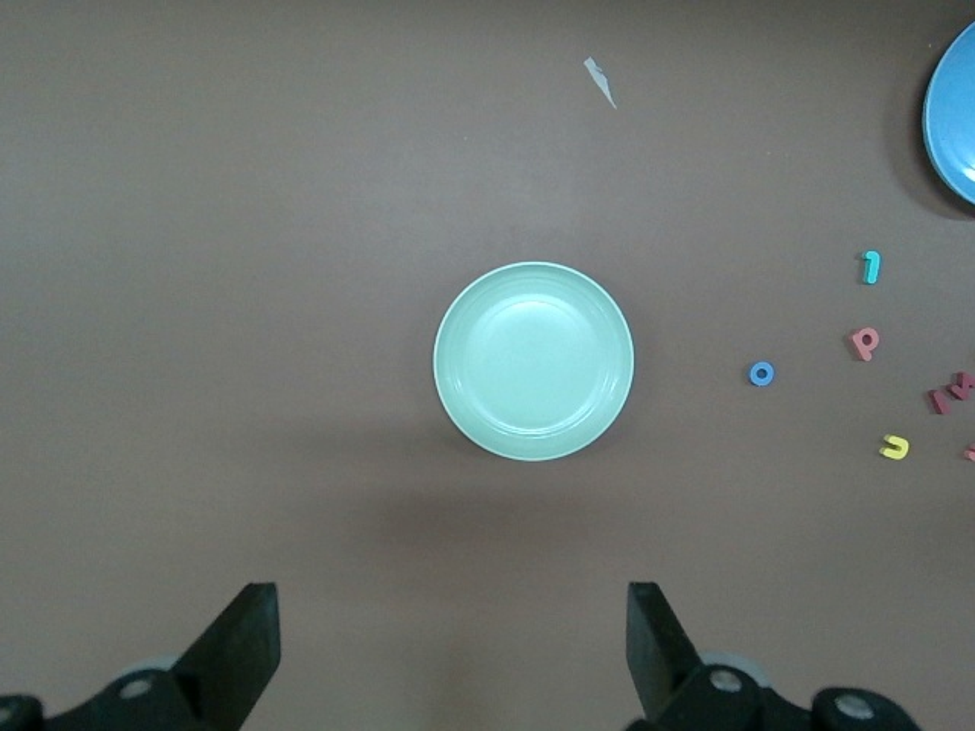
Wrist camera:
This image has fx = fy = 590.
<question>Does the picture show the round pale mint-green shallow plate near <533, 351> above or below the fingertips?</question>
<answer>Above.</answer>
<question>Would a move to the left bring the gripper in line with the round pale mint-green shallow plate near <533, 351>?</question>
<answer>No.</answer>
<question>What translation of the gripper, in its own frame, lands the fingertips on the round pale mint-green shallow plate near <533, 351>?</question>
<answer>Right: 2.0 in, up: 1.8 in and forward: 17.4 in.</answer>
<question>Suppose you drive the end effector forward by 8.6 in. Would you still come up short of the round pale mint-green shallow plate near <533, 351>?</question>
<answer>Yes.</answer>
